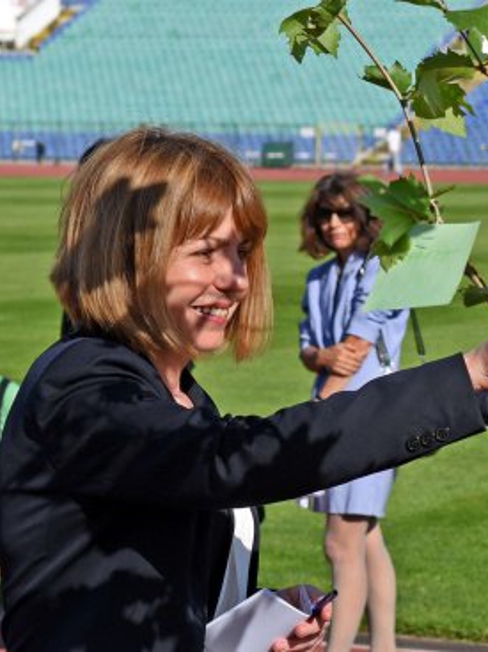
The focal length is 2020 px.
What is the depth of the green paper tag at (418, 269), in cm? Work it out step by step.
Edges: (365, 309), (480, 222)
Real size ~ 14.5 cm
Size in pixels = sqrt((480 - 365)**2 + (309 - 222)**2) = 144 px
Depth = focal length * real size / size in pixels = 2020 * 14.5 / 144 = 203.4 cm
